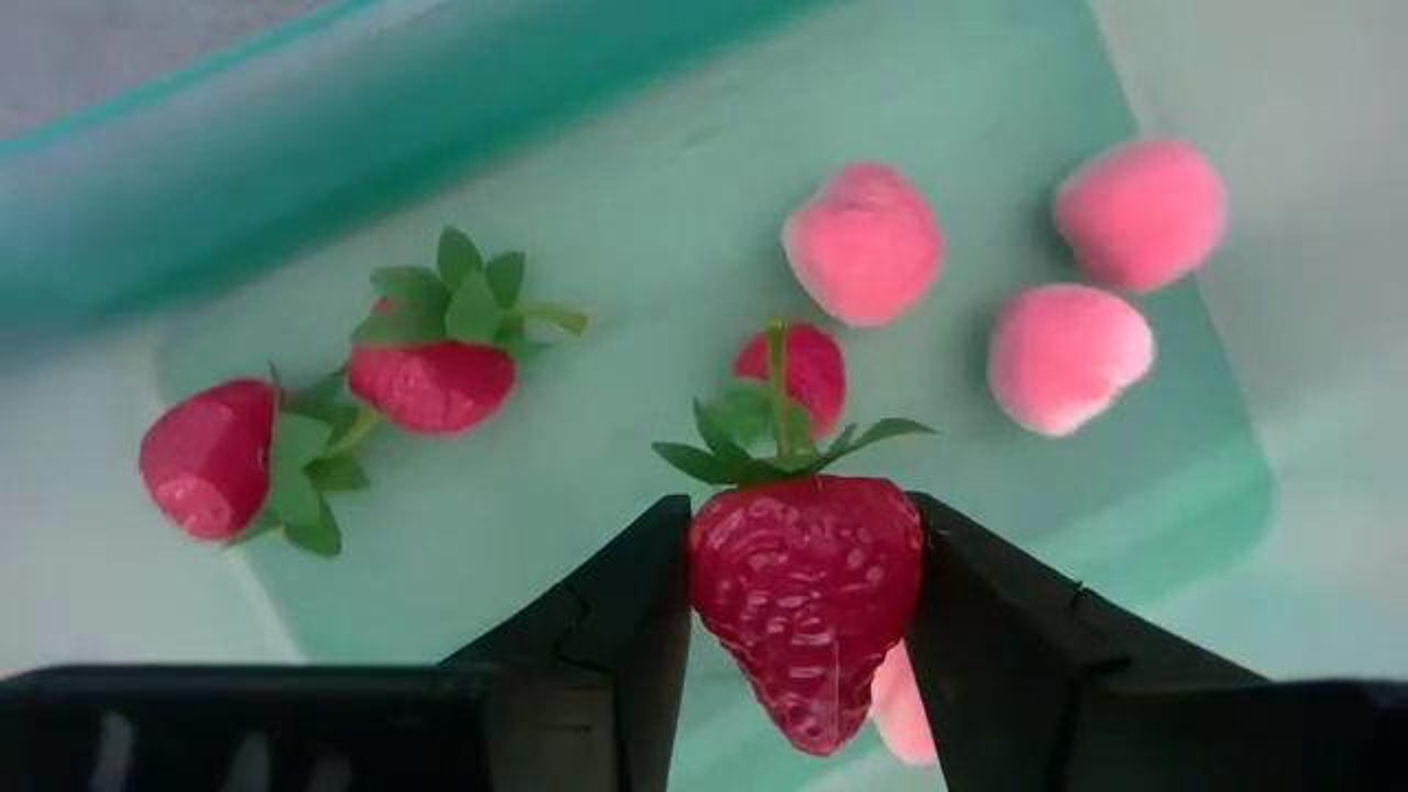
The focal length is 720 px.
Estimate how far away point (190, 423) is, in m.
0.13
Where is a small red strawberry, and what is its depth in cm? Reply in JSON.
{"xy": [443, 333], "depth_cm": 13.8}
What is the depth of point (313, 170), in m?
0.15
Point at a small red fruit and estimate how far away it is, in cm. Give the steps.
Pixel: (203, 463)
Endpoints: (199, 537), (210, 390)
Size in the image = sqrt((210 - 199)**2 + (537 - 390)**2) = 147 px
True size ~ 2.8 cm
Distance from the camera = focal length * true size / size in the image = 720 * 2.8 / 147 = 13.7 cm
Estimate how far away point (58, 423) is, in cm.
15.5
